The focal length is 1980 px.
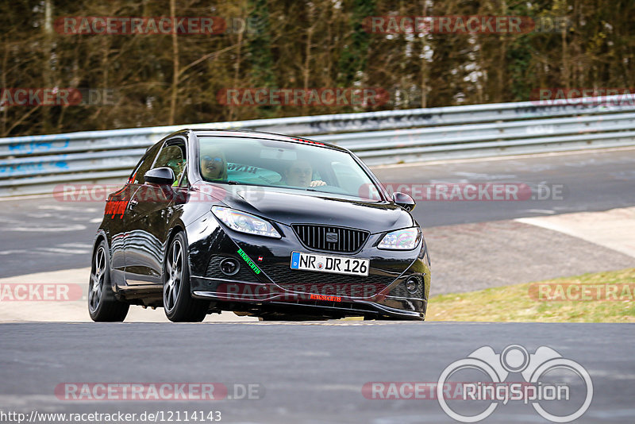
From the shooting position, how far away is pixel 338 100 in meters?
50.2

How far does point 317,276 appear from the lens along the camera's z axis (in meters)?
14.1

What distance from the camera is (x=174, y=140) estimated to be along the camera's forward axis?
1742 centimetres

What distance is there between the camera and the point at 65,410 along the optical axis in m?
7.73

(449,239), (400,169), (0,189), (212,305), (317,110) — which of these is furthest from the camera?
(317,110)

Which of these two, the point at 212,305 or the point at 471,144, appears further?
the point at 471,144

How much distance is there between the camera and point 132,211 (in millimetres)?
16937

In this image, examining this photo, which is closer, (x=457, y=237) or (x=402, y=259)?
(x=402, y=259)

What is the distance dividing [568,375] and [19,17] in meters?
36.4

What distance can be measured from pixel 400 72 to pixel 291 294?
37917mm

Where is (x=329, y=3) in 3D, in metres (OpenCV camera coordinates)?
(0.32, -5.41, 51.50)

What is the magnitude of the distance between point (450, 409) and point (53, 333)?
4918 millimetres

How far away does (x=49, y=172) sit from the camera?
111ft

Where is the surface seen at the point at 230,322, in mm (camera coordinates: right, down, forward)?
(-600, 764, 13687)

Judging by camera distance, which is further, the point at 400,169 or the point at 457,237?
the point at 400,169

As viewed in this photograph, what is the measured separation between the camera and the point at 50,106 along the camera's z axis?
4425 cm

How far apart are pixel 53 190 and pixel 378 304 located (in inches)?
780

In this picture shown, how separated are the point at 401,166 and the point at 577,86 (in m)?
17.8

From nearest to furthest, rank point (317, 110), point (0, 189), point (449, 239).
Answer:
point (449, 239) < point (0, 189) < point (317, 110)

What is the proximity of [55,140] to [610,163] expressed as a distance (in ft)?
39.2

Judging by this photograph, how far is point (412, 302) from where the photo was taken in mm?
15031

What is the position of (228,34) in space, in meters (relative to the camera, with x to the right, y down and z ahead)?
(-2.22, -4.42, 49.37)

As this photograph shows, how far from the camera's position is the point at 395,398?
26.7ft
